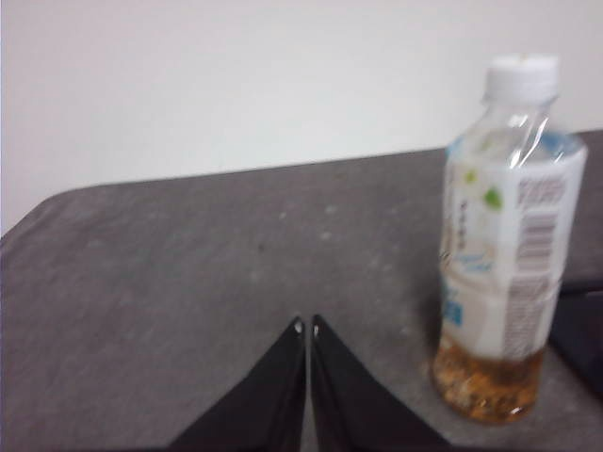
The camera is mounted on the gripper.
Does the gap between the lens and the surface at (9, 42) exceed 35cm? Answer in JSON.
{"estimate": true}

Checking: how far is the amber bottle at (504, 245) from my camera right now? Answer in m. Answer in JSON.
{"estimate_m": 0.211}

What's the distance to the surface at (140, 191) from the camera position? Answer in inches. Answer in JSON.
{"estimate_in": 26.3}

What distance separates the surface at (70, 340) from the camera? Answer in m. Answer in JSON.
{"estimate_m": 0.369}

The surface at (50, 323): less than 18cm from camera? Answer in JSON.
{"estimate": false}

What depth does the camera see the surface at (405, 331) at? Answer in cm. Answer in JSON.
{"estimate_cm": 34.3}

